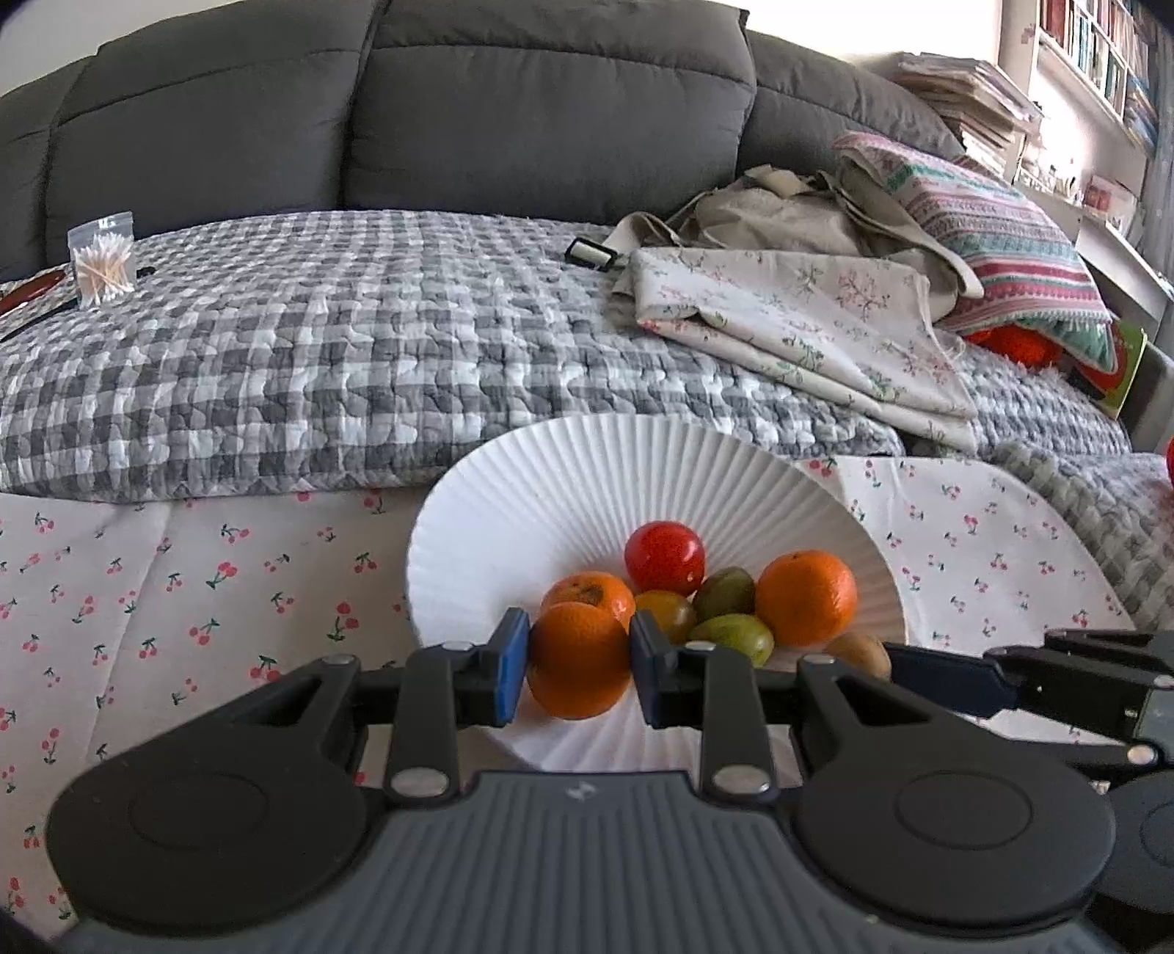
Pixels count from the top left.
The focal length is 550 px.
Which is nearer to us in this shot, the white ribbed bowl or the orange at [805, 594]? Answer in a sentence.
Of the two, the white ribbed bowl and the orange at [805, 594], the one nearest the camera is the orange.
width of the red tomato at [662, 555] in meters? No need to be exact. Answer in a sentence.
A gripper closing on the red tomato at [662, 555] needs an opening of about 0.03 metres.
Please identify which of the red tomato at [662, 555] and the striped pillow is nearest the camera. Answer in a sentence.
Of the striped pillow and the red tomato at [662, 555], the one nearer the lens is the red tomato.
